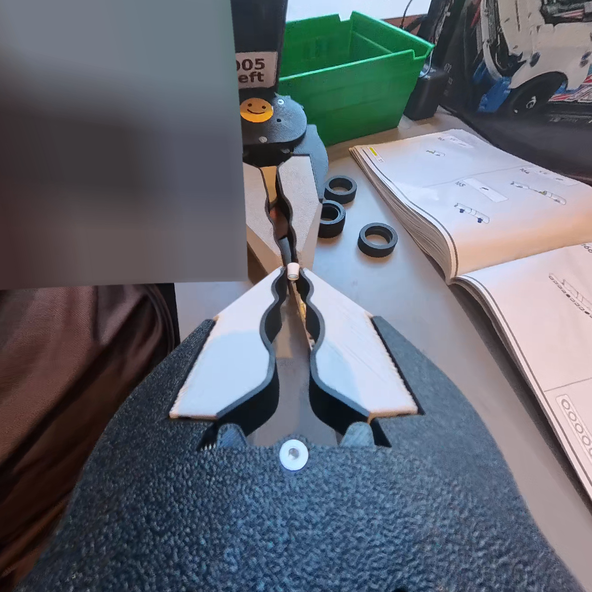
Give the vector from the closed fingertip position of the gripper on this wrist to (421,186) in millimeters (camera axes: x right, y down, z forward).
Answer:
(156, -122, 156)

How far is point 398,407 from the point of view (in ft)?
0.214

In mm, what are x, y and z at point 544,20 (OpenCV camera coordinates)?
(298, -329, 297)

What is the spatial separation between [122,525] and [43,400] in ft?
0.742

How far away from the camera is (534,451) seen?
0.608ft

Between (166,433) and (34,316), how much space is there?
0.236 metres

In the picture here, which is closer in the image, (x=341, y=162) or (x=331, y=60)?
(x=341, y=162)

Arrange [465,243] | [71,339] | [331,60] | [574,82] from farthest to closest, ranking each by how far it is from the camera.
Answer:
[331,60] > [574,82] > [465,243] > [71,339]

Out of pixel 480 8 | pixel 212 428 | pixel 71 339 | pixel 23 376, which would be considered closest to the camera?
pixel 212 428

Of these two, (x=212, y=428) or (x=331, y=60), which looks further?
(x=331, y=60)

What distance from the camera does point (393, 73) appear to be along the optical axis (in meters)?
0.341

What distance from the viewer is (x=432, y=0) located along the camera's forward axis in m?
0.409

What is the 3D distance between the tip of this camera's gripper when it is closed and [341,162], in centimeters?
30.3

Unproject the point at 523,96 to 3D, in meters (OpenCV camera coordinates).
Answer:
(0.308, -0.271, 0.337)

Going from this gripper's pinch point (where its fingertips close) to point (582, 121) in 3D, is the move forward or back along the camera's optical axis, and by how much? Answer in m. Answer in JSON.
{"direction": "forward", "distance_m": 0.137}

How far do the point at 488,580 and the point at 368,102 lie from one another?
0.469m

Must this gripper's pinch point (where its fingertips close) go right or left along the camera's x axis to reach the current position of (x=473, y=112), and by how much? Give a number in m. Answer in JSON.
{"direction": "right", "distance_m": 0.290}

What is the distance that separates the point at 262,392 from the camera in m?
0.069

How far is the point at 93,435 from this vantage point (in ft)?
0.753

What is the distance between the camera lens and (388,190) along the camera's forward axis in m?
0.319

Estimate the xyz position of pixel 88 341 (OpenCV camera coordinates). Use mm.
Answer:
(-187, 41, 223)

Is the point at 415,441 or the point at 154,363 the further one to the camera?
the point at 154,363

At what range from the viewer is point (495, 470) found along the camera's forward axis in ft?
0.174

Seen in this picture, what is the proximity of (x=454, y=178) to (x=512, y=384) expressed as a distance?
0.243 meters

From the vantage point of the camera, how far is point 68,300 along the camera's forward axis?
228 millimetres

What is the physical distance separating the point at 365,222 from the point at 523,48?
1.016 ft

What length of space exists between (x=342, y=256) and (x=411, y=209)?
0.317 ft
